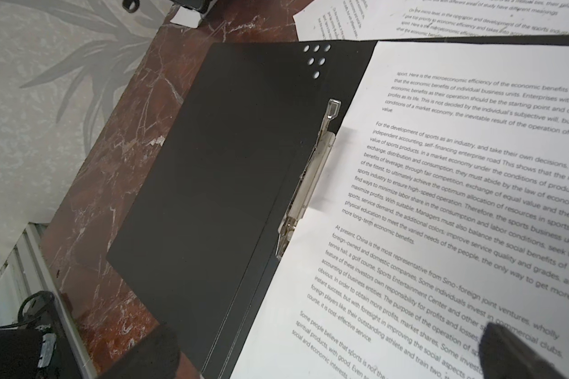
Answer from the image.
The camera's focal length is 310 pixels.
(1) In standard image coordinates, is the x value of the files located at (515, 171) less than half the image width?
Solution: no
(2) Suppose a laser rangefinder on the camera measures both. Which reflection returns later, the folder located at (231, 171) or the files located at (515, 171)?
Solution: the folder
(3) If you scanned the image starting at its right edge, which would you reach last, the folder located at (231, 171) or the files located at (515, 171)?
Solution: the folder
(4) Suppose the folder located at (231, 171) and the files located at (515, 171) were shifted, keeping their distances from the camera, so it looked straight through both. Which would be in front, the files located at (515, 171) or the folder located at (231, 171)?
Solution: the files
